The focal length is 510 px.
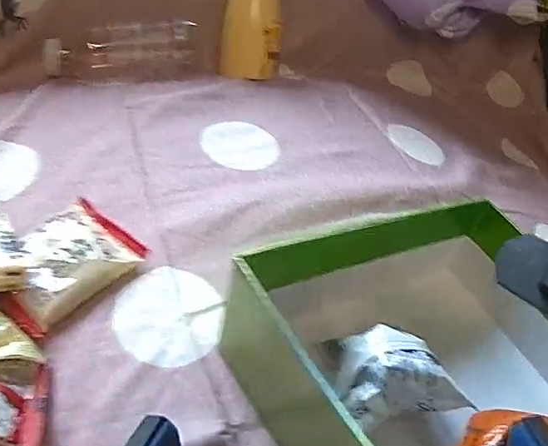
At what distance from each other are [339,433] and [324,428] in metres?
0.011

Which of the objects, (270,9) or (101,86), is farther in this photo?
(270,9)

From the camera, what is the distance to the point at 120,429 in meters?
0.230

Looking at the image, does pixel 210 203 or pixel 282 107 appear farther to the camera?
pixel 282 107

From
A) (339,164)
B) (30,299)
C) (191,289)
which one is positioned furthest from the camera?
(339,164)

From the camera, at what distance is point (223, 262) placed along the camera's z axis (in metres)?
0.331

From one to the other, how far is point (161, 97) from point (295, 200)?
0.174 meters

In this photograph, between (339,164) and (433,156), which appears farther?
(433,156)

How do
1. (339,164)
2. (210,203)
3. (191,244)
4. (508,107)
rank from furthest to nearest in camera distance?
(508,107), (339,164), (210,203), (191,244)

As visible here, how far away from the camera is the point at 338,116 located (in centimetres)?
51.5

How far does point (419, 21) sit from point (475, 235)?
33.5cm

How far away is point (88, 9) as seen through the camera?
47.8 cm

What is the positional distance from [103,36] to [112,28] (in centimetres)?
1.2

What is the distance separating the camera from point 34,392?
0.226m

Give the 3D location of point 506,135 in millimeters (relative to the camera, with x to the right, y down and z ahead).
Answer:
(313, -128, 643)

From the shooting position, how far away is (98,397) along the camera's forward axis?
0.241 metres

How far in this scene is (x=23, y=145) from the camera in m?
0.374

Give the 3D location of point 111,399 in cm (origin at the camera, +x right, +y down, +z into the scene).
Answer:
(-8.6, 8.7, 24.2)

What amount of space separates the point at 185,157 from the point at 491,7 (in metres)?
0.448

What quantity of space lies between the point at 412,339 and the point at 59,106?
357mm

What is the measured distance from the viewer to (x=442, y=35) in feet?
2.051

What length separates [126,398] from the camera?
0.245m

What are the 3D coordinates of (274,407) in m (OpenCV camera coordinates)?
(-0.001, 0.088, 0.234)
